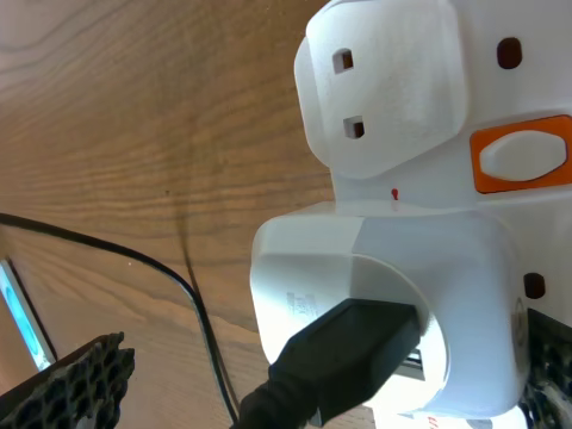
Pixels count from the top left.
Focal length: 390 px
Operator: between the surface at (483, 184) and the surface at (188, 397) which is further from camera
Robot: surface at (188, 397)
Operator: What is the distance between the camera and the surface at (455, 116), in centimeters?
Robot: 9.0
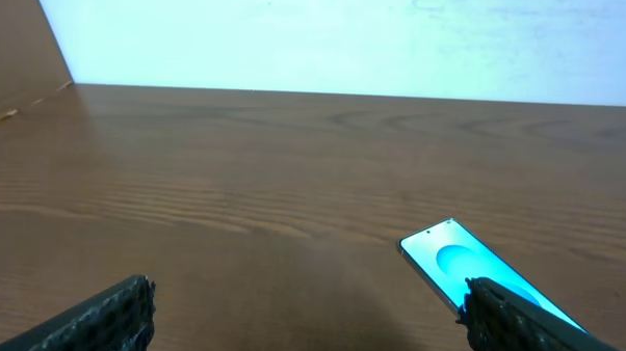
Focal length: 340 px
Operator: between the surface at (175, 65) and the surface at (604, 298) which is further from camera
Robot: surface at (175, 65)
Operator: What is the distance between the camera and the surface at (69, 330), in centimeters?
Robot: 6.6
